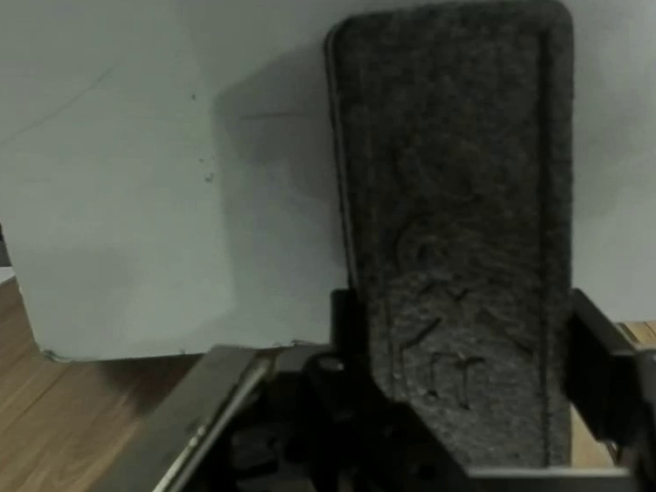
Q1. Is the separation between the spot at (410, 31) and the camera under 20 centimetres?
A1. yes

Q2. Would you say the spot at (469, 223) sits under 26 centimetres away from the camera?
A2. yes

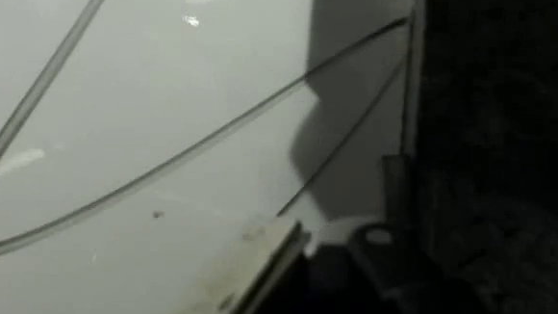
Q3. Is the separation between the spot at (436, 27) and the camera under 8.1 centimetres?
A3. no

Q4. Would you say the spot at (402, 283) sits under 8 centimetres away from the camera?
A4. no

